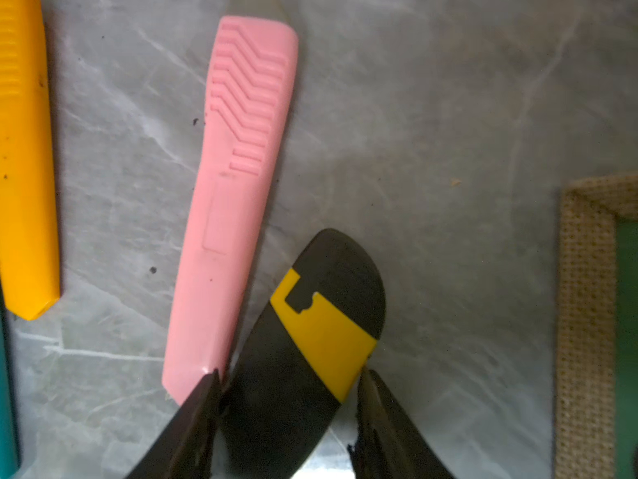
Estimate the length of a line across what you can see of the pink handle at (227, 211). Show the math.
Actual span ~ 2.8 cm
Edges: (191, 206), (262, 217)
Apparent span = sqrt((262 - 191)**2 + (217 - 206)**2) = 72 px
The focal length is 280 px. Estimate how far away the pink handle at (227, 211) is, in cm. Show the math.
Depth = focal length * actual span / apparent span = 280 * 2.8 / 72 = 10.9 cm
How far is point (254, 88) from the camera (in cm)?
10.5
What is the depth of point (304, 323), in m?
0.088
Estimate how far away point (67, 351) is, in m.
0.119
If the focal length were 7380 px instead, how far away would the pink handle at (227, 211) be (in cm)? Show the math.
Depth = focal length * actual span / apparent span = 7380 * 2.8 / 72 = 287.0 cm
